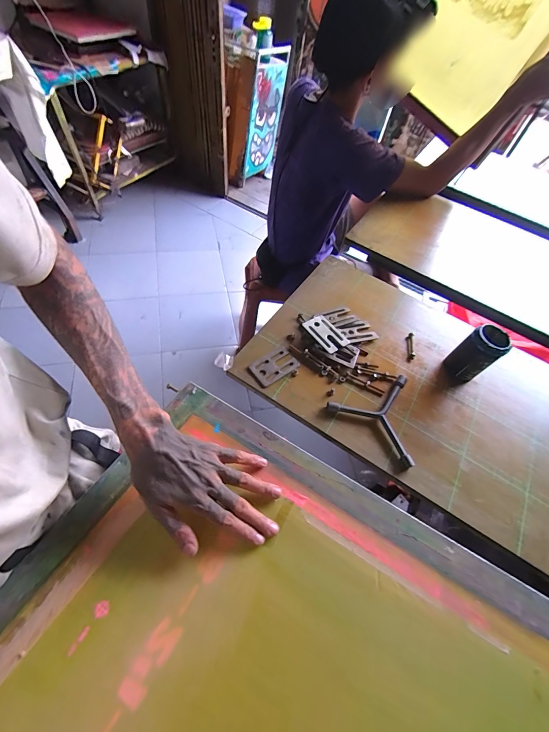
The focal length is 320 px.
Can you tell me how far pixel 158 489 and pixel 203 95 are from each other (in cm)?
225.4

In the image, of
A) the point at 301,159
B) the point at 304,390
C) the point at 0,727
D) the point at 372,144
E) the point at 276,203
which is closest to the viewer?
the point at 0,727

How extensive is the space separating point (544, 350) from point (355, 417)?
499 mm

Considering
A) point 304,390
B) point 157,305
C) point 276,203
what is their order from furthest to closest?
point 157,305, point 276,203, point 304,390

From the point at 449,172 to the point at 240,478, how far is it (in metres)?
0.95

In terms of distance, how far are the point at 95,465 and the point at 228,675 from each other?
294 mm

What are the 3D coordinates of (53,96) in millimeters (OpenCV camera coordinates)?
(-1023, -1245, 1465)

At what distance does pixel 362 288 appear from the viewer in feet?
2.25

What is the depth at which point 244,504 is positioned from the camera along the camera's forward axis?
0.38m

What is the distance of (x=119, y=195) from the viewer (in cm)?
192.8

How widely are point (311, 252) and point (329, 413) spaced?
2.591 ft

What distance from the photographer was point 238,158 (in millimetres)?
2133

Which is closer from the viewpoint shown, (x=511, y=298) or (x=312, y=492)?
(x=312, y=492)

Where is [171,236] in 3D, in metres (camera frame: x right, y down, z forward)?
(-0.651, -0.818, 2.012)

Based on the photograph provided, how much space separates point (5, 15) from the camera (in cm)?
139.6

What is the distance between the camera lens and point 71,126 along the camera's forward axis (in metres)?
1.66

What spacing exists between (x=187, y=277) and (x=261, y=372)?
5.059 ft

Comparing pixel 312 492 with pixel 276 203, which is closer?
pixel 312 492

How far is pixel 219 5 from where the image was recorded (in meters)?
1.47

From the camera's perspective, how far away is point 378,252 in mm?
765

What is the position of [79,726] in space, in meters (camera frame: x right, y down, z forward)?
(-0.172, 0.319, 0.281)

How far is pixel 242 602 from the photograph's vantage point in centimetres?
34.5
